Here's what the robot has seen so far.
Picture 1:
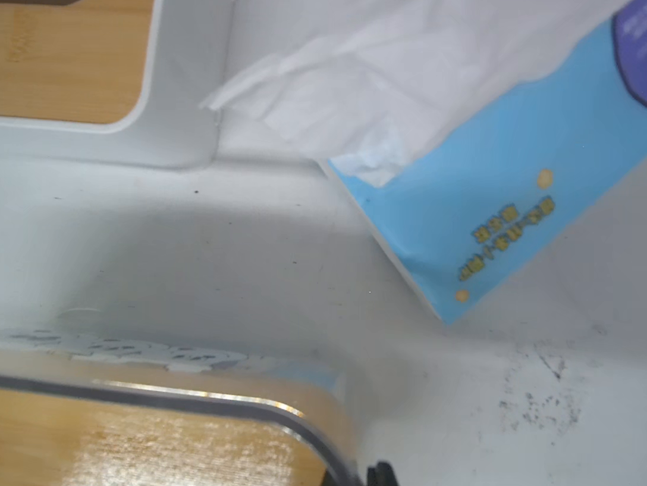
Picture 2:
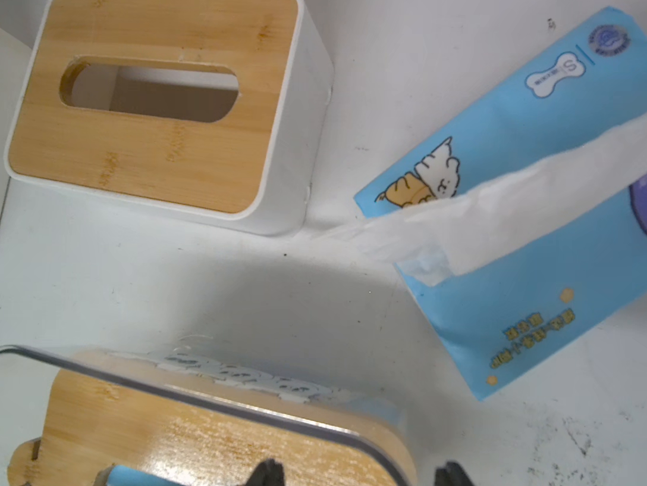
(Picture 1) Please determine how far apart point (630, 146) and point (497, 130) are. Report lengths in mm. 41
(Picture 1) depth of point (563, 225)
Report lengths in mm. 120
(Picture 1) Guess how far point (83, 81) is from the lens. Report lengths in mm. 155
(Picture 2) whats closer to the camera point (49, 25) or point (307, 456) point (307, 456)
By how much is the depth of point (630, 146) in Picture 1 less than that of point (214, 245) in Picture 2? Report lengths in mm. 148
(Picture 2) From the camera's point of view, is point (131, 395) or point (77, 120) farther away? point (77, 120)
